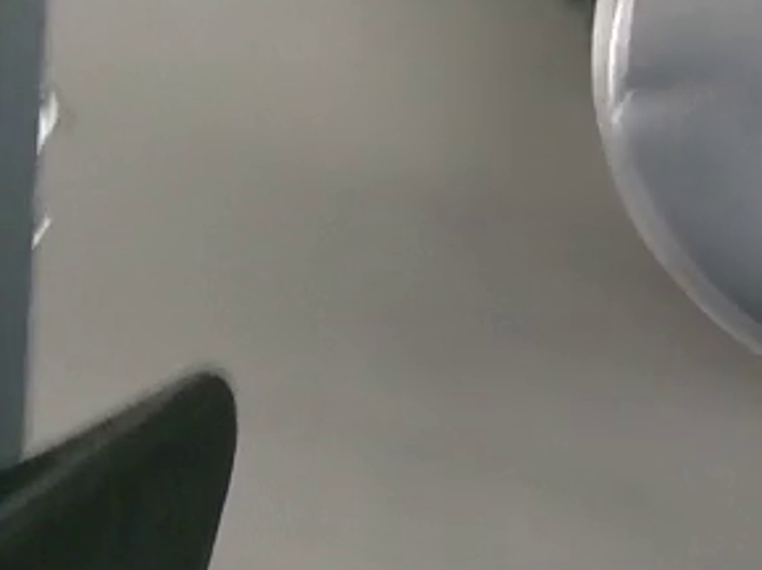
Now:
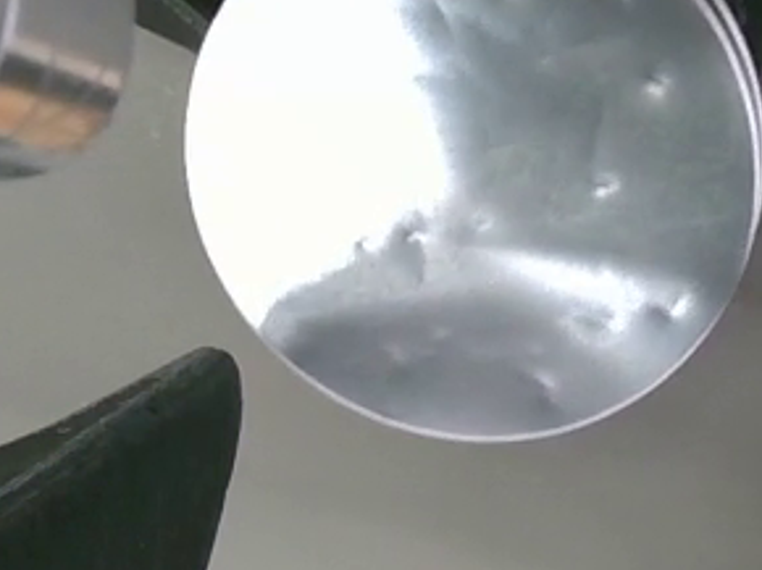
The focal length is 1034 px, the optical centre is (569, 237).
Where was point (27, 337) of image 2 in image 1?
[325, 322]
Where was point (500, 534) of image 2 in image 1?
out of view
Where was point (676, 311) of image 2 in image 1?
moved
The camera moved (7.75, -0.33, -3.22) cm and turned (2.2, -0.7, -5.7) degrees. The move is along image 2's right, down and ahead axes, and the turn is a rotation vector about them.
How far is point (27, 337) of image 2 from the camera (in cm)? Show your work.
In image 1: (325, 322)
Lens distortion: small
With the camera's turn undone = (325, 322) rotated by (-2.2, 0.7, 5.7) degrees = (328, 338)
Disparity in x = 328 − 27 = 301 px
Pixels from centre = 328 − 569 = -241 px
Depth = (focal length × move right − pixels from centre × move ahead) ÷ disparity = (1034 × 7.75 − (-241) × (-3.22)) ÷ 301 = (8013.5 − 776.02) ÷ 301 = 7237.48 ÷ 301 = 24.0 cm
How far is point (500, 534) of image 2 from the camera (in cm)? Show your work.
In image 1: out of view, so can't triangulate
Depth ≈ 23.8 cm
